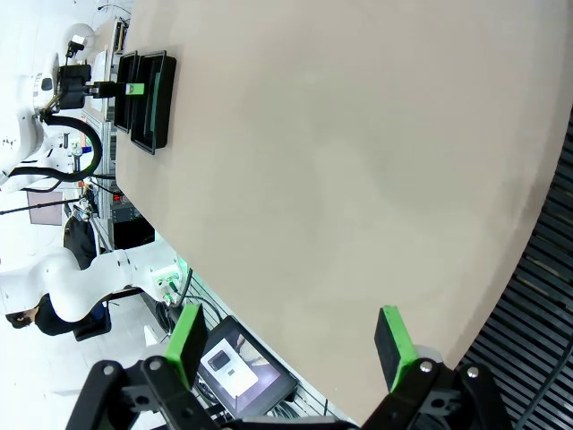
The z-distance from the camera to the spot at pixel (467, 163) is 20.4 centimetres.
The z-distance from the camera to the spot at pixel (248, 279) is 42.1 centimetres.
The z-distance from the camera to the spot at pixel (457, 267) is 22.1 centimetres.
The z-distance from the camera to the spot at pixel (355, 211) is 28.3 centimetres.
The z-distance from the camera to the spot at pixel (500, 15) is 15.7 centimetres.
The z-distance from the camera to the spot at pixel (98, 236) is 176.1 centimetres.
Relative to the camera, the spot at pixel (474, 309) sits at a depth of 21.2 centimetres.
